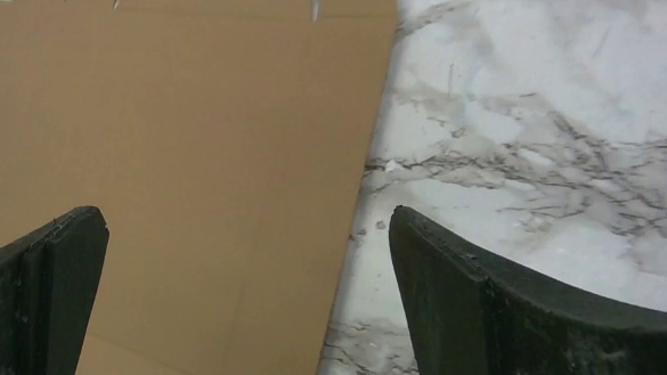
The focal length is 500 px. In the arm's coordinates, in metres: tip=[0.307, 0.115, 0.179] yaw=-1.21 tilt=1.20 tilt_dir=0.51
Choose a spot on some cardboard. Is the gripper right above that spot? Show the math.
Cardboard: pixel (137, 87)
Spot straight below the gripper: (356, 260)
Error right in the image ≈ -0.162 m
Error up in the image ≈ 0.140 m
Image right, in the arm's axes = (cos(yaw), sin(yaw)) = (cos(-1.21), sin(-1.21)) = (0.353, -0.936)
Image up, in the arm's axes = (-sin(yaw), cos(yaw)) = (0.936, 0.353)
Move = error right * image right + error up * image up = -0.162 * (0.353, -0.936) + 0.140 * (0.936, 0.353) = (0.074, 0.201) m
New position = tip + move = (0.307, 0.115) + (0.074, 0.201) = (0.381, 0.316) m
Length of the move = sqrt(0.074^2 + 0.201^2) = 0.214 m
Lined up (within 0.02 m)? 0.214 >= 0.02, so no
